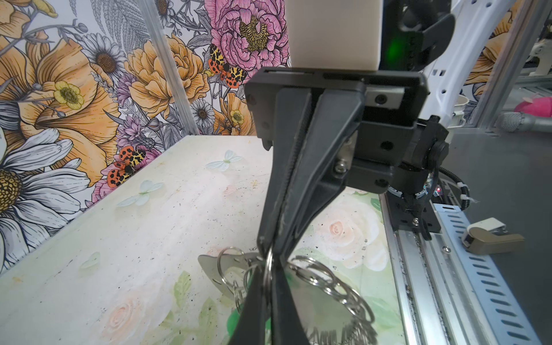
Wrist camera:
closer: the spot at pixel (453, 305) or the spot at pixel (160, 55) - the spot at pixel (453, 305)
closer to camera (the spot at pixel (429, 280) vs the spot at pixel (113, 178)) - the spot at pixel (429, 280)
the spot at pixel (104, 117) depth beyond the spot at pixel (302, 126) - 491 mm
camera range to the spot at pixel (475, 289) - 260 mm
